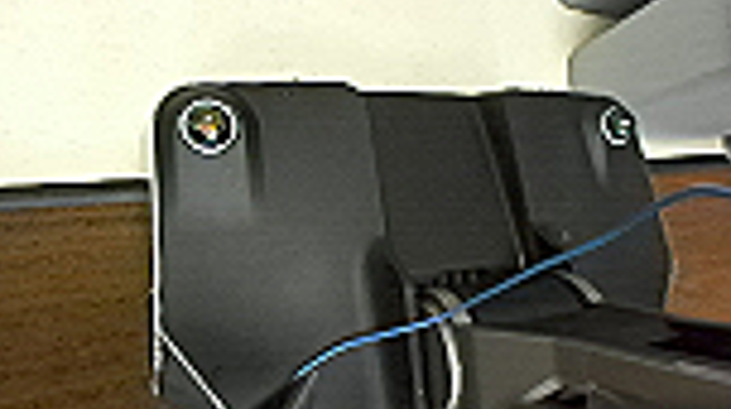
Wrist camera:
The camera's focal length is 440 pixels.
The distance between the lens and the spot at (204, 358) is 15.4 inches.
The distance between the lens and the spot at (358, 146) is 18.9 inches.
The distance between the lens and the spot at (642, 21) is 30.7 inches.
The distance between the lens and the spot at (512, 247) is 21.2 inches.
The distance between the lens and the spot at (363, 21) is 32.6 inches.
The distance between the lens and the spot at (161, 281) is 15.5 inches.
The spot at (699, 84) lies at roughly 26.9 inches from the camera.
Straight-line distance, the spot at (161, 281) to the spot at (642, 21): 34.7 inches.
